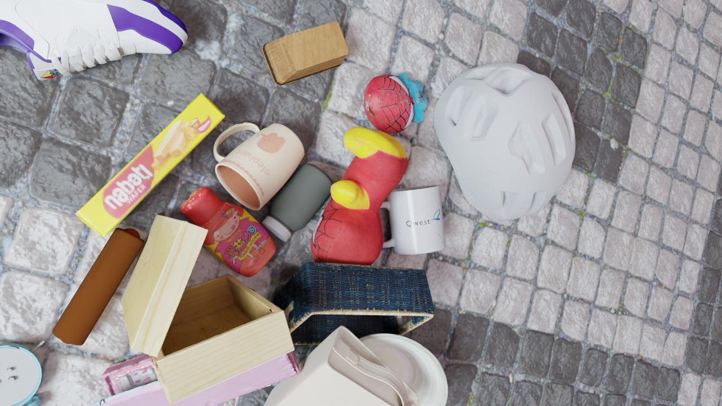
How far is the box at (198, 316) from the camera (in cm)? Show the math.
Edge pixels: (157, 215), (262, 364)
Actual size ~ 20.5 cm
Size in pixels = sqrt((262 - 157)**2 + (364 - 215)**2) = 182 px
Focal length ~ 520 px
Distance from the camera = focal length * actual size / size in pixels = 520 * 20.5 / 182 = 58.6 cm
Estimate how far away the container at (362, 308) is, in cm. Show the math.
Edge pixels: (274, 304), (429, 286)
Actual size ~ 21.9 cm
Size in pixels = sqrt((429 - 274)**2 + (304 - 286)**2) = 156 px
Distance from the camera = focal length * actual size / size in pixels = 520 * 21.9 / 156 = 73.0 cm
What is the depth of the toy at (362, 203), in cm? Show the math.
Edge pixels: (381, 131), (340, 263)
Actual size ~ 19.3 cm
Size in pixels = sqrt((381 - 340)**2 + (263 - 131)**2) = 138 px
Distance from the camera = focal length * actual size / size in pixels = 520 * 19.3 / 138 = 72.7 cm
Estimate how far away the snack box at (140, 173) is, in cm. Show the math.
Edge pixels: (88, 227), (212, 103)
Actual size ~ 21.6 cm
Size in pixels = sqrt((212 - 88)**2 + (227 - 103)**2) = 175 px
Distance from the camera = focal length * actual size / size in pixels = 520 * 21.6 / 175 = 64.2 cm
